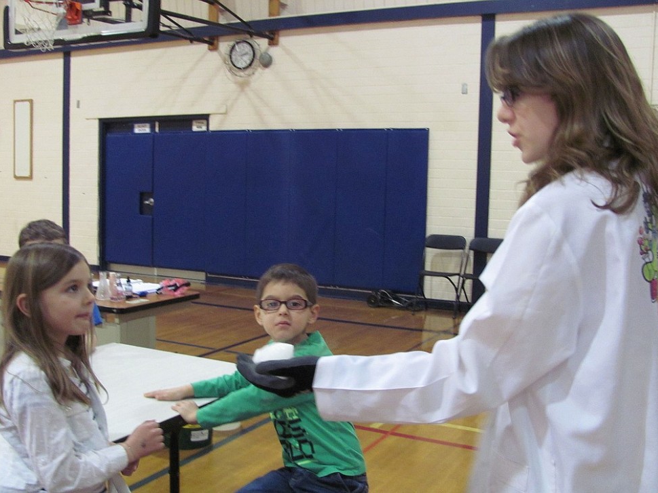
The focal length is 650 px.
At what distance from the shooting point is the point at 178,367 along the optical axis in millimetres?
2377

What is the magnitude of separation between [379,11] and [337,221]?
2674mm

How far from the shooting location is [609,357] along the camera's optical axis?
0.93 m

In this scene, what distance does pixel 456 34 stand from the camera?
7.62 meters

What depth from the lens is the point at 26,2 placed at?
707cm

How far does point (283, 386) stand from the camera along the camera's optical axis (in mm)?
1136

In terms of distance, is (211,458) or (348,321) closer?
(211,458)

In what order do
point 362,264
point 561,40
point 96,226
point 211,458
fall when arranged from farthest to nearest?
point 96,226 > point 362,264 > point 211,458 > point 561,40

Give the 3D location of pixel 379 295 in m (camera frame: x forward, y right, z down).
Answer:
(7.99, 0.62, 0.61)

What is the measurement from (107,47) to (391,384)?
10.3 m

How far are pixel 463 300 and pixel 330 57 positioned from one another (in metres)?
3.53

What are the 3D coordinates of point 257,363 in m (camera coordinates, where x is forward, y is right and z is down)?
(1.22, -0.13, 0.22)

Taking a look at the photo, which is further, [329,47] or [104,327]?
[329,47]

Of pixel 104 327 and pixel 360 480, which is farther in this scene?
pixel 104 327

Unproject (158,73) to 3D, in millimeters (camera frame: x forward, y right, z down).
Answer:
(9667, -2541, -2582)

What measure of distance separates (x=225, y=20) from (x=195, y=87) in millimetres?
1032

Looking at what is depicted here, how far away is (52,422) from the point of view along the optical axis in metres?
1.44

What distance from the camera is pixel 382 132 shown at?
26.3 ft

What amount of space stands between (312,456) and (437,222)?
6.33 metres

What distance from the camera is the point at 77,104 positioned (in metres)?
10.5

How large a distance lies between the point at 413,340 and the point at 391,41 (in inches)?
155

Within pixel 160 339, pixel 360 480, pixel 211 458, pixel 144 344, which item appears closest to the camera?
pixel 360 480

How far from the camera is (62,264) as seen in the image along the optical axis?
159cm
